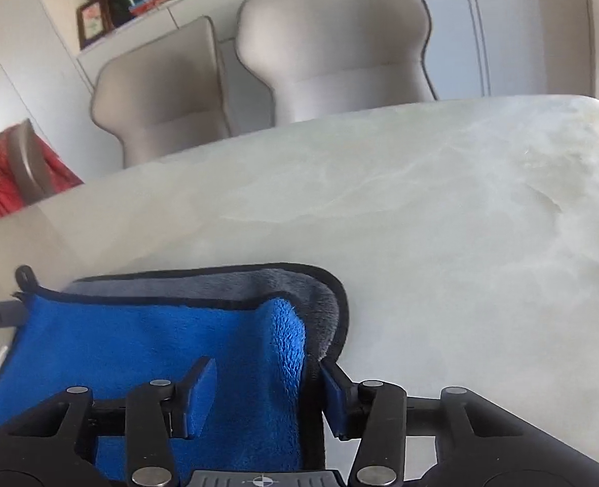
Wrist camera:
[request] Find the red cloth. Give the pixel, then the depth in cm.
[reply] 6,175, 94.1 cm
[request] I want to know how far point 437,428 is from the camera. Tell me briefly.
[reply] Depth: 8.2 cm.
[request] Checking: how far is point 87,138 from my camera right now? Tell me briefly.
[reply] 130.9 cm.
